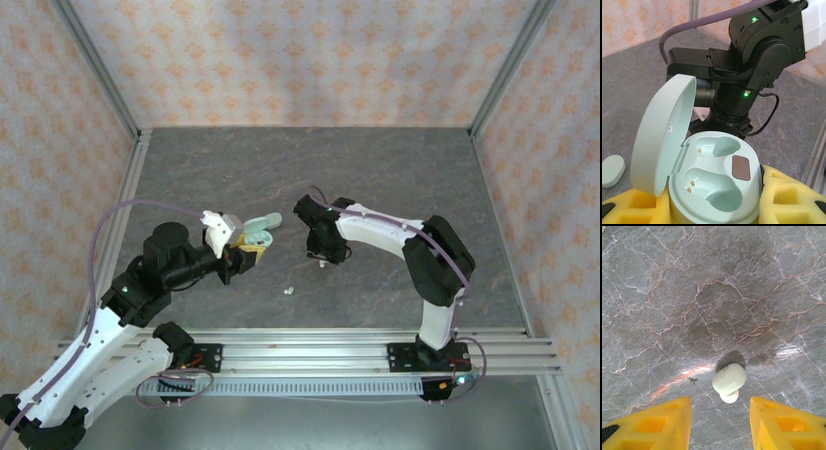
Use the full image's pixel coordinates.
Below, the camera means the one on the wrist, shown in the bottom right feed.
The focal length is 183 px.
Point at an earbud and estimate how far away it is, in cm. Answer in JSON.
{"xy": [729, 382], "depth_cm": 10.5}
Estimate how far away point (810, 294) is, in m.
0.095
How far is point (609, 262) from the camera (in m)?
0.099
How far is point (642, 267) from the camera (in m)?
0.098
